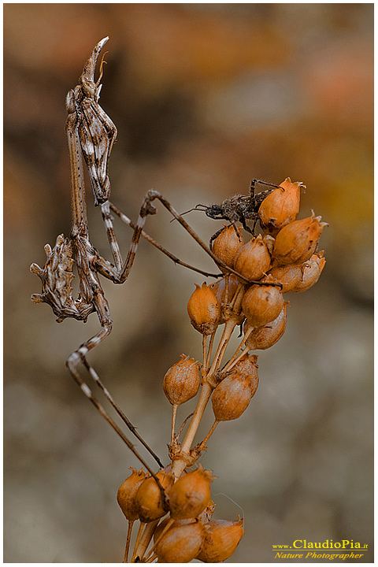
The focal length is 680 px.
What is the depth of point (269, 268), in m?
0.082
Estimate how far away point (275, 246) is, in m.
0.081
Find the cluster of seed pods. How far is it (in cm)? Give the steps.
Position in the image: (221, 379)
Edge pixels: (155, 559), (290, 181)
Size in pixels = √((290 − 155)² + (559 − 181)²) = 401 px
Actual size ≈ 4.7 cm
Distance from the camera = focal length × actual size / size in pixels = 680 × 4.7 / 401 = 8.0 cm
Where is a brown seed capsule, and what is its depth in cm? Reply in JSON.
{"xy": [280, 206], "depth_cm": 8.1}
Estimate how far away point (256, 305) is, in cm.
7.8
